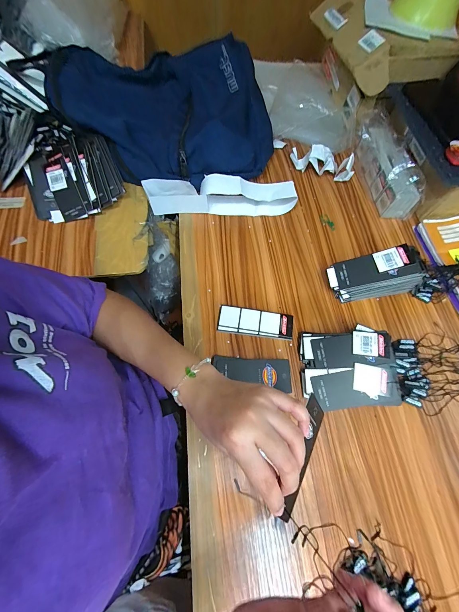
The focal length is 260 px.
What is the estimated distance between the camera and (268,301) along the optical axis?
442 mm

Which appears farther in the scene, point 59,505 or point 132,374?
point 132,374

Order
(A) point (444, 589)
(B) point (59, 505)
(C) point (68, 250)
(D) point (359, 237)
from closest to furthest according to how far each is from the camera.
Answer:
(B) point (59, 505) < (A) point (444, 589) < (C) point (68, 250) < (D) point (359, 237)

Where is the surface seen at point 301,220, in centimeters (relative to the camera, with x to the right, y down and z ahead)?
(14.4, -17.2, 51.4)

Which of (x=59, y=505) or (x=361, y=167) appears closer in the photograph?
(x=59, y=505)

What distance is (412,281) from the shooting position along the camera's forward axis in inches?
15.51

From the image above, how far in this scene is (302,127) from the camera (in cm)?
56.8

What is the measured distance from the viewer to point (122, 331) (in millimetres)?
318

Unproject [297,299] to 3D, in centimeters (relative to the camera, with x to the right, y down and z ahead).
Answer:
(11.7, -1.1, 44.5)

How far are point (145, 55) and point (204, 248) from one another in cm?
76.6

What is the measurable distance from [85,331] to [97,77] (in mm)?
536

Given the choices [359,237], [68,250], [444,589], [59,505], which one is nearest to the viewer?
[59,505]

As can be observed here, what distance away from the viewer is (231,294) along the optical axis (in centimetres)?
44.0

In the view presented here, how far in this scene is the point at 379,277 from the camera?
15.50 inches

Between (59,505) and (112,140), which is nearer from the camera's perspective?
(59,505)

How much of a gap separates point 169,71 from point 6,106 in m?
0.345

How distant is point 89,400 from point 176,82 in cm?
67.2

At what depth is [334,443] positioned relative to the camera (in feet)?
1.186

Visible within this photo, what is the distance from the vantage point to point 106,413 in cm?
25.7

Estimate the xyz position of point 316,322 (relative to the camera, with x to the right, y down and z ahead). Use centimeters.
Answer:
(14.6, 2.7, 43.2)

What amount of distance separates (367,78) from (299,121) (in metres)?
0.137

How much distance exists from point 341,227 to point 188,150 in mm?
330

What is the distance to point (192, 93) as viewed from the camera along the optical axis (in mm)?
537
